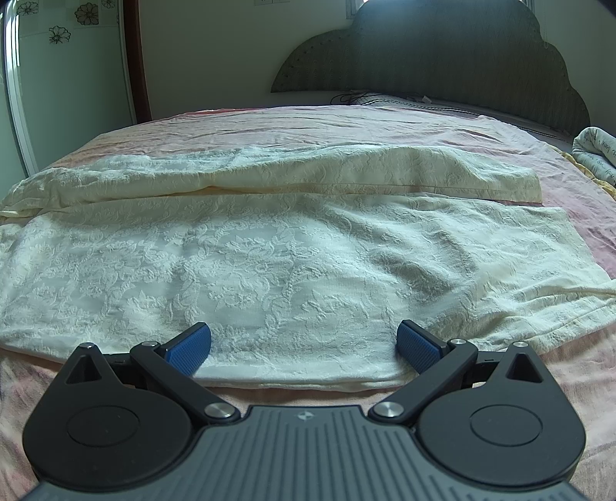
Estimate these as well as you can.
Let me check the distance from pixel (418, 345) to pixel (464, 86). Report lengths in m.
My estimate is 1.473 metres.
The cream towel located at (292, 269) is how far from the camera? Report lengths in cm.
Around 14.8 centimetres.
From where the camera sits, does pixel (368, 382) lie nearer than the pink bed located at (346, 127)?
yes
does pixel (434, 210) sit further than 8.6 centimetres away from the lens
yes
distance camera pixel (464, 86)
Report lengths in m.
It's roughly 1.049 metres from the lens.
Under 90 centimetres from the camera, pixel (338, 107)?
yes
